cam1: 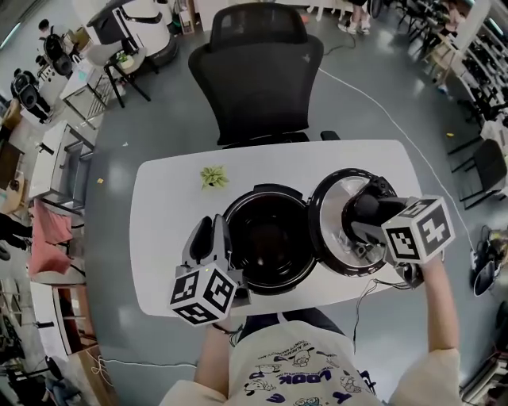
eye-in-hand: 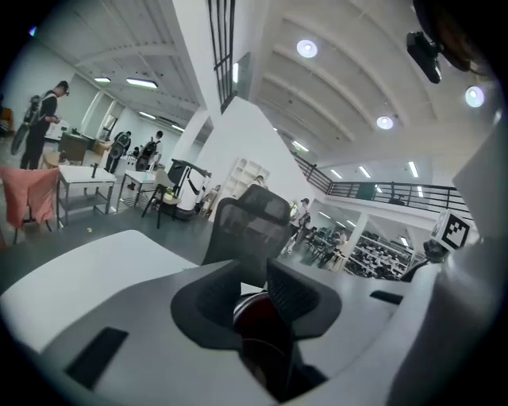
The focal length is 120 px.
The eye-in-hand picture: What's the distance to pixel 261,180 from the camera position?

About 3.39 m.

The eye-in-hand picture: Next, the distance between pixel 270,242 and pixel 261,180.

About 2.76 m.

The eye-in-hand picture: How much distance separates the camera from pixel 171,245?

1.39 m from the camera.

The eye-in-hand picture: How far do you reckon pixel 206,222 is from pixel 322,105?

Somewhere around 6.25 m.

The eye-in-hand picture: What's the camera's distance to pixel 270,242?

0.75 m or so.

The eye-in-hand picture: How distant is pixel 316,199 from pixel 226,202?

Roughly 5.30 m.

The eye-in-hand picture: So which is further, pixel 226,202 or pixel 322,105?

Looks like pixel 322,105.

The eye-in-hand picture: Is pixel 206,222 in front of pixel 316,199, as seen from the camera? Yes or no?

Yes

